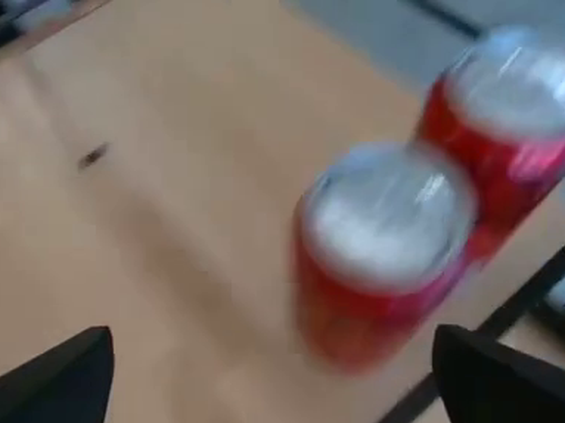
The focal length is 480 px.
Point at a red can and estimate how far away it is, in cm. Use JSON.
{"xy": [515, 100], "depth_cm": 17.8}
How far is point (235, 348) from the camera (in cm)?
42.5
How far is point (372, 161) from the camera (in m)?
0.172
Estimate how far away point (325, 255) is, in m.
0.164
